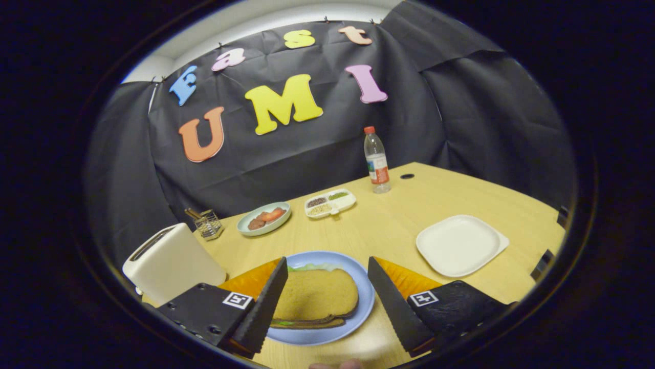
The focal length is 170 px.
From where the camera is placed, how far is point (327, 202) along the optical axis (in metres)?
0.524

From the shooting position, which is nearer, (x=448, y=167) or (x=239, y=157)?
(x=239, y=157)

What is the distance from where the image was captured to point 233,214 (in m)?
0.752

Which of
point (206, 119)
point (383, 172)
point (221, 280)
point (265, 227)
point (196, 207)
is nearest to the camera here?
point (221, 280)

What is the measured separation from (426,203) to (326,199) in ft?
1.040

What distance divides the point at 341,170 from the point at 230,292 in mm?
768

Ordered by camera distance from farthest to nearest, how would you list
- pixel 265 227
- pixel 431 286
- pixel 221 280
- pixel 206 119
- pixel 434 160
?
pixel 434 160
pixel 206 119
pixel 265 227
pixel 221 280
pixel 431 286

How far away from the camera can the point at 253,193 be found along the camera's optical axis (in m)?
0.752

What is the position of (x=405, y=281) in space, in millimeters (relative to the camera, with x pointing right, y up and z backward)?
(52, -75, -89)

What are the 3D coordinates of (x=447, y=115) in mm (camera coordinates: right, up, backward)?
(663, 478, -676)

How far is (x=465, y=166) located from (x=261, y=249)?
41.62 inches

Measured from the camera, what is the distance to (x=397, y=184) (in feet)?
1.769

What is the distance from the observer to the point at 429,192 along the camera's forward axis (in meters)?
0.411

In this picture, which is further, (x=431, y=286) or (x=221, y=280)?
(x=221, y=280)

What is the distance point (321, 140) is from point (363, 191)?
0.368 m

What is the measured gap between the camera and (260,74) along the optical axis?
596 mm

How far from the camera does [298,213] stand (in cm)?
52.3

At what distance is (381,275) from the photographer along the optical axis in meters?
0.106

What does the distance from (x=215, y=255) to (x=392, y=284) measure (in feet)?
1.584

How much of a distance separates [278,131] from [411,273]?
78.8cm

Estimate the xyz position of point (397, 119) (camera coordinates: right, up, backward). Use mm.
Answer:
(354, 427, -765)

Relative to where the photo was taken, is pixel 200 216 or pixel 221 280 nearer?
pixel 221 280

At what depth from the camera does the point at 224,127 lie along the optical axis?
25.47 inches
